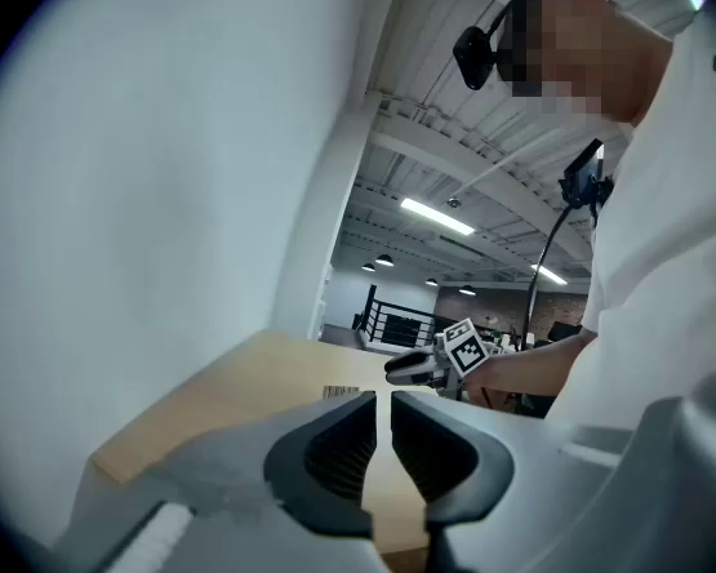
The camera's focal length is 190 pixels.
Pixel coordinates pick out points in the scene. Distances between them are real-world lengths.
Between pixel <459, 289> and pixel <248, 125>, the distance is 418.8 cm.
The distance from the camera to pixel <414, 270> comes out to 388.0 cm.
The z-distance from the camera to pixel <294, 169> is 83.0 cm.
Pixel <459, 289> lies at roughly 377.2 cm from the camera.
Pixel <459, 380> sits 31.9 cm from the camera.
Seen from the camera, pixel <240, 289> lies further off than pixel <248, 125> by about 25.6 cm.
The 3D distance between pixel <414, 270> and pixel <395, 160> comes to 220.4 cm.
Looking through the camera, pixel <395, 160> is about 224.1 cm away.
